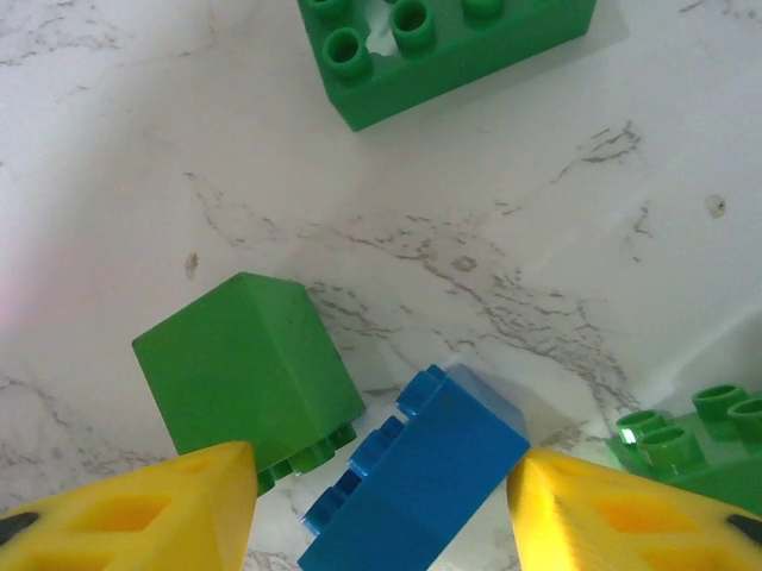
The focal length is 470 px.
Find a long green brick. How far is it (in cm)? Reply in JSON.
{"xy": [437, 44], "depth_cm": 10.2}
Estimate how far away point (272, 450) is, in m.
0.094
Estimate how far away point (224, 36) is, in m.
0.140
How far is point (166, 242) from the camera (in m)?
0.140
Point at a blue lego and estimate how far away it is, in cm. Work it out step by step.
Position in the image: (419, 476)
Endpoints: (359, 447), (460, 529)
Size in the image = sqrt((460 - 359)^2 + (529 - 447)^2) = 130 px
Physical size ≈ 2.4 cm
Depth = focal length * physical size / size in the image = 470 * 2.4 / 130 = 8.7 cm
